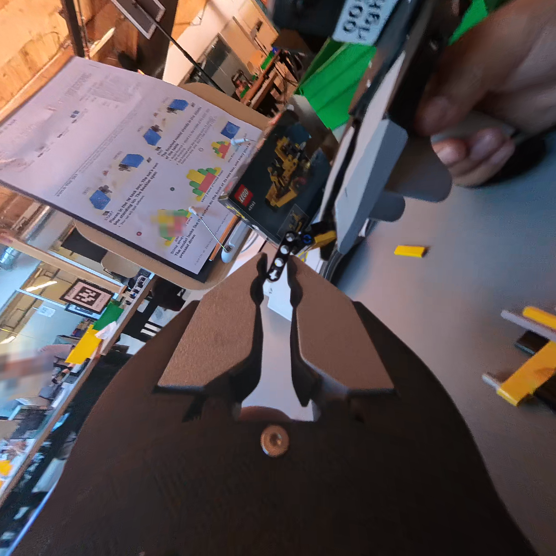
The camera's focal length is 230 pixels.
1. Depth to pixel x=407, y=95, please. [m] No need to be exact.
~0.11 metres
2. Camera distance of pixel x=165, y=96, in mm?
~401 millimetres
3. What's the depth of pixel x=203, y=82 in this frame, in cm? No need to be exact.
~488 centimetres
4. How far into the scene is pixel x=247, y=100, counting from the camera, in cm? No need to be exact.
~390 centimetres
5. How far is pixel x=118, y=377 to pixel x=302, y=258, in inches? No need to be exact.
~8 inches
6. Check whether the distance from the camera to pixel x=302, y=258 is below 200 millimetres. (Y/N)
N
